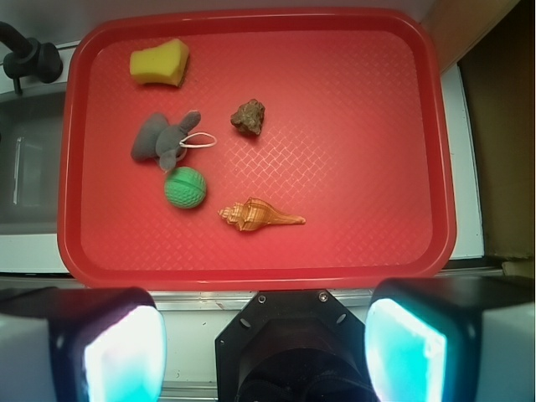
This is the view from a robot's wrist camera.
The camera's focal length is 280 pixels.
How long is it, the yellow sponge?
58 mm

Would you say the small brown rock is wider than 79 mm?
No

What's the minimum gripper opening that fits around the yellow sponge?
38 mm

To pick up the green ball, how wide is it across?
39 mm

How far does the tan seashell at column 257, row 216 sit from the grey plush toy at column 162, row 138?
115 mm

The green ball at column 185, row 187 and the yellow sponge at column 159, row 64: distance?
132 mm

